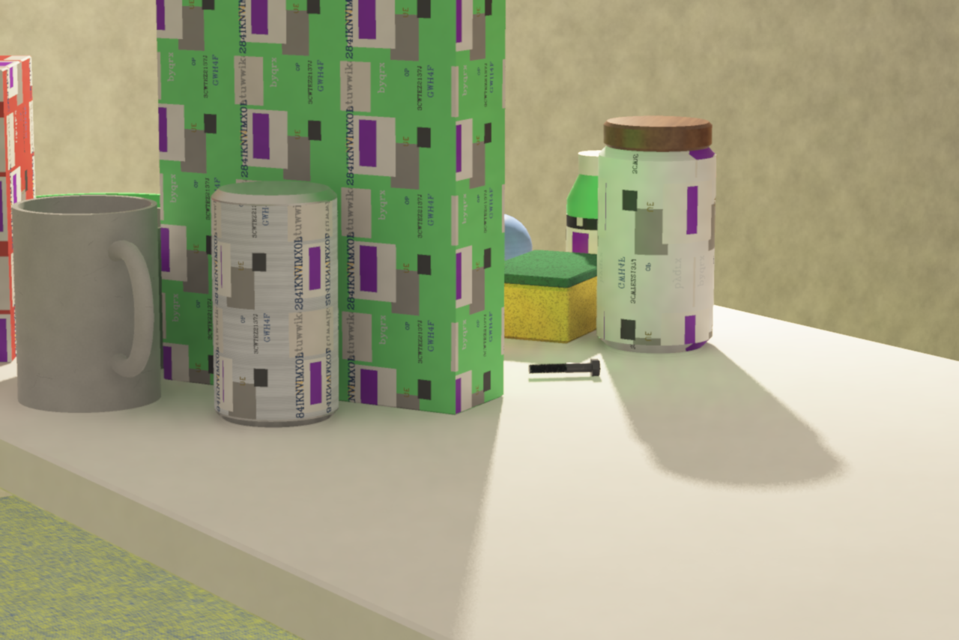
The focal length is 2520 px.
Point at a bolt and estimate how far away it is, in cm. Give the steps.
Pixel: (567, 368)
Opposite edges: (528, 367), (600, 367)
Apparent size = 600 - 528 = 72 px
Actual size: about 4.1 cm
Distance from the camera = focal length * actual size / apparent size = 2520 * 4.1 / 72 = 143.5 cm
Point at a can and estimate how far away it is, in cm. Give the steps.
Pixel: (275, 303)
Opposite edges: (273, 180), (277, 426)
Apparent size = sqrt((277 - 273)^2 + (426 - 180)^2) = 246 px
Actual size: about 12.9 cm
Distance from the camera = focal length * actual size / apparent size = 2520 * 12.9 / 246 = 132.1 cm
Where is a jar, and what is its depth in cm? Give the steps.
Pixel: (655, 234)
Opposite edges: (655, 353), (657, 116)
Apparent size = sqrt((657 - 655)^2 + (353 - 116)^2) = 237 px
Actual size: about 14.2 cm
Distance from the camera = focal length * actual size / apparent size = 2520 * 14.2 / 237 = 151.0 cm
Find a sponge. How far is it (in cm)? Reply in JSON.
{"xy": [550, 296], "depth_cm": 153.4}
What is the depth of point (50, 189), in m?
4.605
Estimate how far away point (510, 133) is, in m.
5.129
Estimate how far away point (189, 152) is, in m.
1.396
